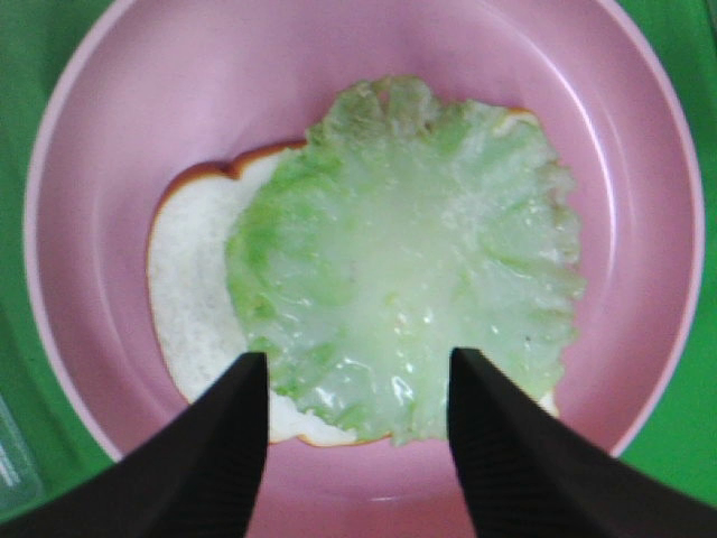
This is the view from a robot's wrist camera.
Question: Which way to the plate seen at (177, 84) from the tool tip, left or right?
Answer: left

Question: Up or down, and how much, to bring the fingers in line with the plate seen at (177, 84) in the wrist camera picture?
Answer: up: 5.7 cm

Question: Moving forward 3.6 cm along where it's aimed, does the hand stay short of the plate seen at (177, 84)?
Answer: yep

